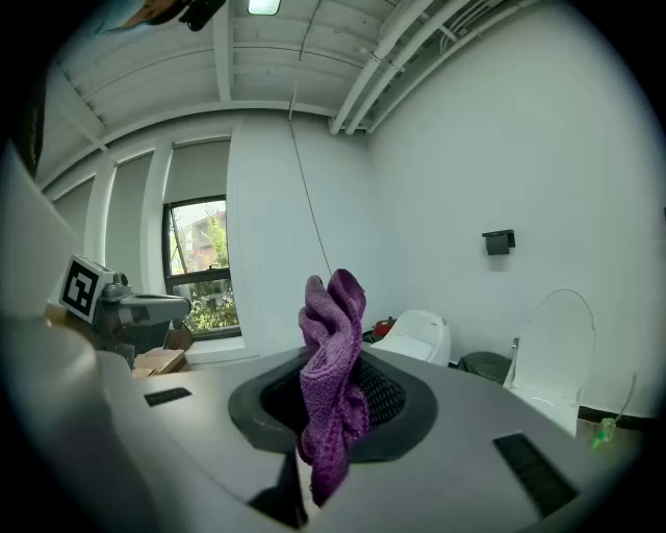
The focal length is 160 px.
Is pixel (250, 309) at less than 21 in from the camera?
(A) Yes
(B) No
B
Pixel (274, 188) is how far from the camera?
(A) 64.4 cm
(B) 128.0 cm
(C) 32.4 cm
B
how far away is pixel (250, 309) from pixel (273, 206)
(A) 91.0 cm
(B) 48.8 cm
A
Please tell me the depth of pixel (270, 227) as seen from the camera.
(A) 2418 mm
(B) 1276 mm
B
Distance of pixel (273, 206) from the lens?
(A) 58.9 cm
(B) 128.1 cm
B
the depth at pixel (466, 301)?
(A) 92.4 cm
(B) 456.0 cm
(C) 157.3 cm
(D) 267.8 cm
A
